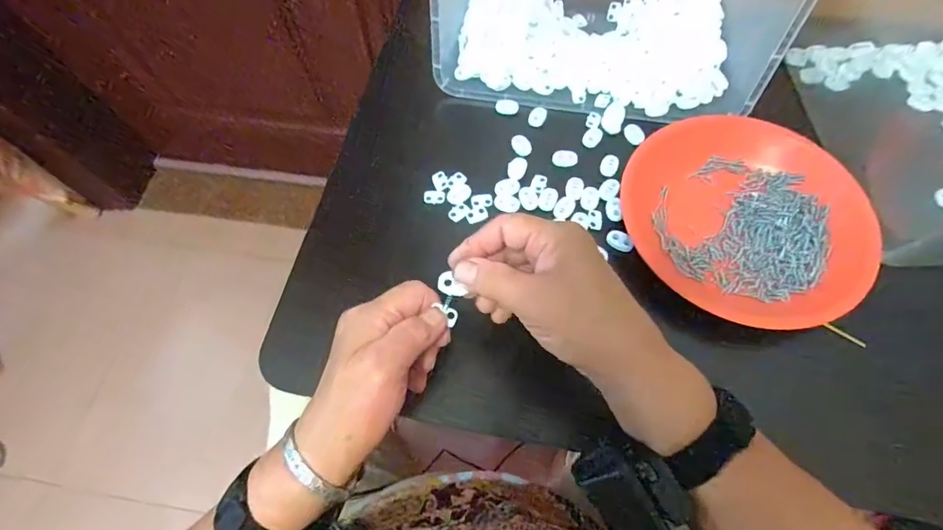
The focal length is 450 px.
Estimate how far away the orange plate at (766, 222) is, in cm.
36.8
